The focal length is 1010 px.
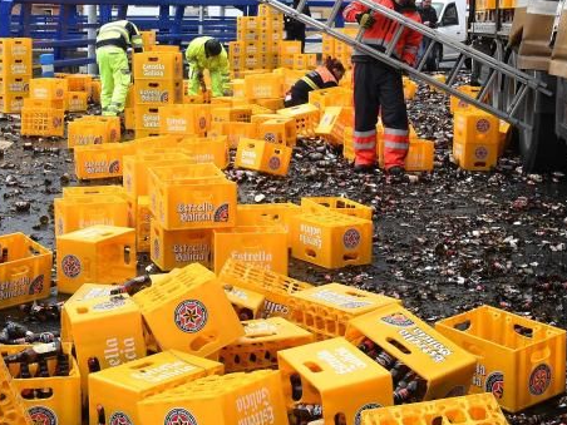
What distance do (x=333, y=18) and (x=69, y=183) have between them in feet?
12.4

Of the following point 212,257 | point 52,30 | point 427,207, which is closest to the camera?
point 212,257

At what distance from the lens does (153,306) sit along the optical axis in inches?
188

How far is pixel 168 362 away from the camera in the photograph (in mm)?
4433

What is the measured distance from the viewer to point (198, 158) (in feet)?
30.2

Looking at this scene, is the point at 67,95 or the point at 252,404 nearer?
the point at 252,404

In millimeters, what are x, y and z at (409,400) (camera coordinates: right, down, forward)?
(547, 827, 4510)

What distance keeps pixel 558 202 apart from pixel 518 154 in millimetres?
2397

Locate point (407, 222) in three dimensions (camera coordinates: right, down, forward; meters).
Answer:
(1.07, 0.09, 9.02)

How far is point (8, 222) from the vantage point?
856 cm

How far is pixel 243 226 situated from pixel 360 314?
235 cm

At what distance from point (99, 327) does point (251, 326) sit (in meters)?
0.81

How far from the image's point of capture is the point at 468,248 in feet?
26.8

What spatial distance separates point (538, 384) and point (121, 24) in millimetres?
10547

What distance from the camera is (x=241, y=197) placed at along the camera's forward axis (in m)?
9.95

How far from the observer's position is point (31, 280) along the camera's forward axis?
6.33m

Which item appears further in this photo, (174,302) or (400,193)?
(400,193)

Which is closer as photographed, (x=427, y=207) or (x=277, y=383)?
(x=277, y=383)

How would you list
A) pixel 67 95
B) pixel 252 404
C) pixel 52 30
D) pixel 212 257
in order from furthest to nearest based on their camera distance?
1. pixel 52 30
2. pixel 67 95
3. pixel 212 257
4. pixel 252 404

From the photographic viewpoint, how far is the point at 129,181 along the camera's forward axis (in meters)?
8.45

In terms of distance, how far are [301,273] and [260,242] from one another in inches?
32.0

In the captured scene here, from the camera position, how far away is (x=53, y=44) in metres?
18.1

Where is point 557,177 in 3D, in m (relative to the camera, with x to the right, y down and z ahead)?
(2.83, -0.37, 10.88)
